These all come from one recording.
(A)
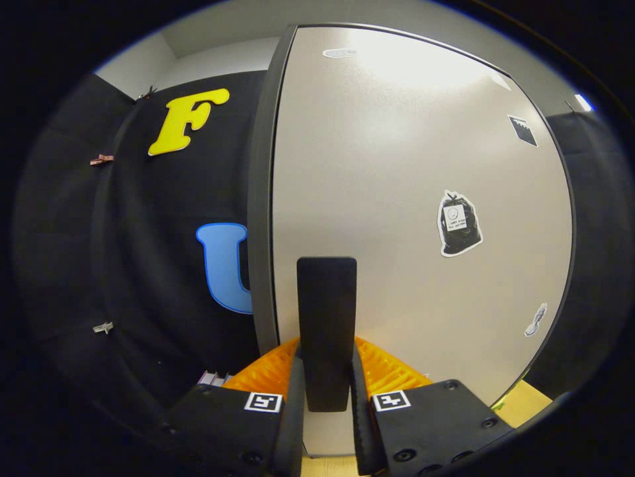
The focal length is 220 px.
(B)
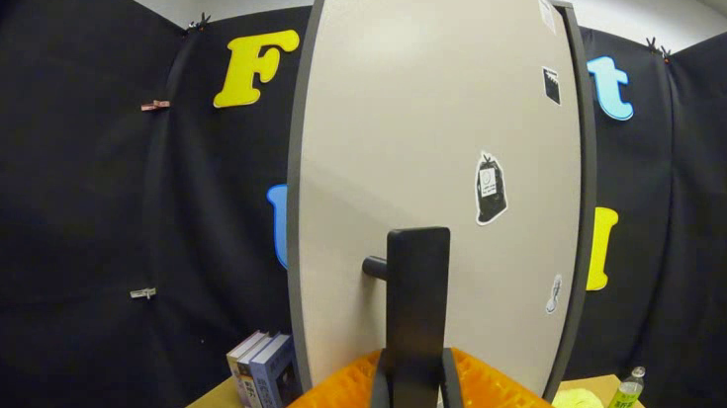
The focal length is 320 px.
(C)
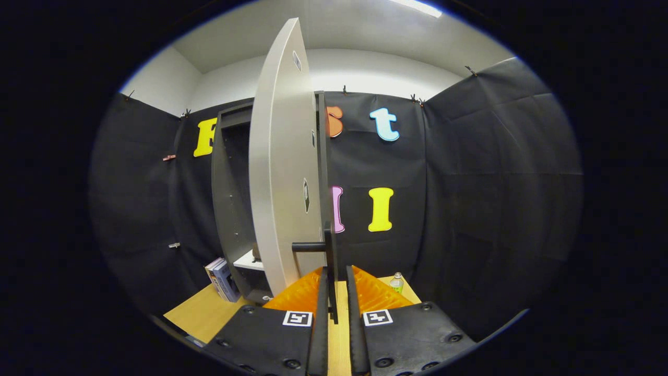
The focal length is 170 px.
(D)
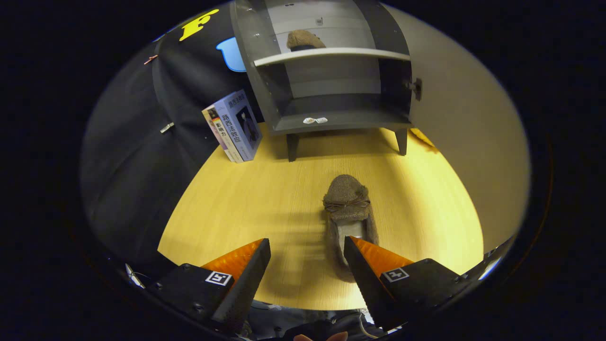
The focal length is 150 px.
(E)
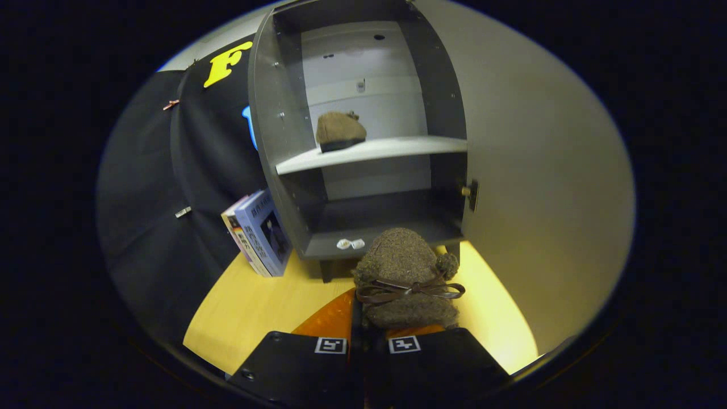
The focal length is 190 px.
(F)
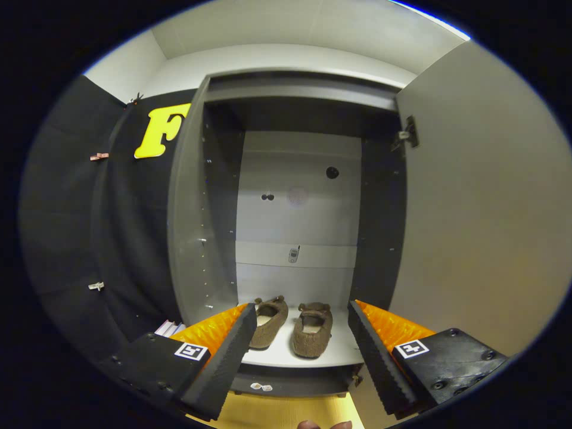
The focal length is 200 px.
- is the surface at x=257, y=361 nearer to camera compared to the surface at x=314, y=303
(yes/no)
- yes
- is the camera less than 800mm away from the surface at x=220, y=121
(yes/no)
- yes
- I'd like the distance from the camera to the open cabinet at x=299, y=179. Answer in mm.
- 510mm
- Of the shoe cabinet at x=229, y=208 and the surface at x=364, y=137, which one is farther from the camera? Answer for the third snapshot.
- the surface at x=364, y=137
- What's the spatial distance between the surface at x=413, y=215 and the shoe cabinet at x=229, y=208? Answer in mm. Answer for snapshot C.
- 1026mm
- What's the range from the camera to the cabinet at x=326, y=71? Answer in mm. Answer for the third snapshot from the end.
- 413mm
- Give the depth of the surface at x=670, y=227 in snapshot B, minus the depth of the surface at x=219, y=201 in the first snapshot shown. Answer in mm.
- 163mm
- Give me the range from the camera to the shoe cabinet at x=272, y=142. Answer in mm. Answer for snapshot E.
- 263mm
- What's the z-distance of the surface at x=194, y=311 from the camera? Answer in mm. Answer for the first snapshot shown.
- 549mm
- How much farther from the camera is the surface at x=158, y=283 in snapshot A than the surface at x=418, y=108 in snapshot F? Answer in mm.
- 319mm
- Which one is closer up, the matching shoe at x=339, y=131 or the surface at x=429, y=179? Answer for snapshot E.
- the matching shoe at x=339, y=131
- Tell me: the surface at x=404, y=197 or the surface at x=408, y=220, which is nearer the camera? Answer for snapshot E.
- the surface at x=408, y=220
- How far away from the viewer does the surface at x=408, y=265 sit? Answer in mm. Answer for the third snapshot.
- 1068mm
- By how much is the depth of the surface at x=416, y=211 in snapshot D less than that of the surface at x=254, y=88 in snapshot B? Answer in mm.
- 641mm
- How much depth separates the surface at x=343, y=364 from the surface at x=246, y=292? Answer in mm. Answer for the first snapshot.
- 459mm
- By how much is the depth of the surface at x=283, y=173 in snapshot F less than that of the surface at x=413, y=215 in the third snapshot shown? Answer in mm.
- 531mm
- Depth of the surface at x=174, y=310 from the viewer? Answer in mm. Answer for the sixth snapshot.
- 619mm
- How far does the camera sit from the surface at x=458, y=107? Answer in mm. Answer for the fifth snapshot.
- 253mm
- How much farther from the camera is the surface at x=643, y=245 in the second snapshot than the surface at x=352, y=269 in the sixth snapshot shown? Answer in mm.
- 257mm
